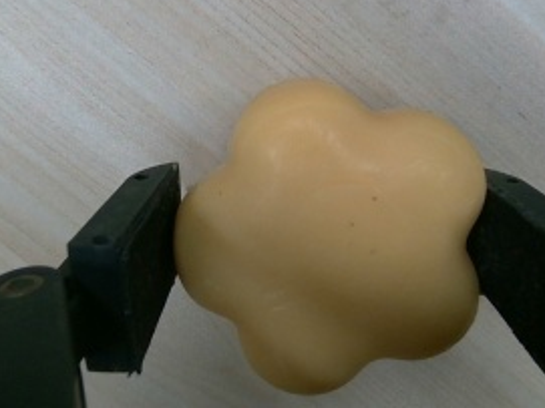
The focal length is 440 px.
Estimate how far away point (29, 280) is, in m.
0.066
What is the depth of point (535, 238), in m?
0.072
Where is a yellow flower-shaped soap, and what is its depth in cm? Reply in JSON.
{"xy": [324, 224], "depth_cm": 7.8}
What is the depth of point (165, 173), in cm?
9.2
